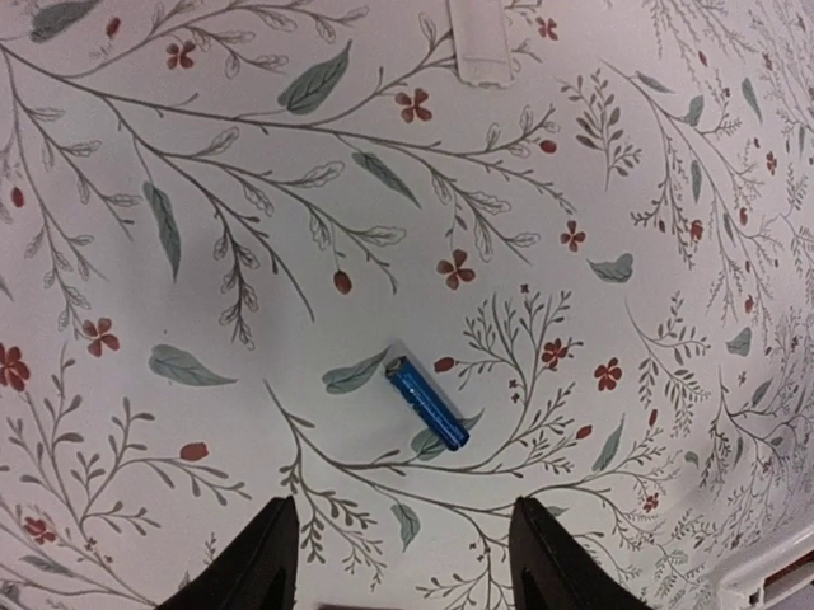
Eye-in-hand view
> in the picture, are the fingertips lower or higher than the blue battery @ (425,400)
Lower.
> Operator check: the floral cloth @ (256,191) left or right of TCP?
Left.
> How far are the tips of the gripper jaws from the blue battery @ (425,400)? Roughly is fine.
Roughly 6 cm.
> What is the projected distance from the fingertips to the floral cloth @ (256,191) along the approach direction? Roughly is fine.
About 8 cm.
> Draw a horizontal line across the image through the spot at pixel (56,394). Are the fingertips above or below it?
Below.
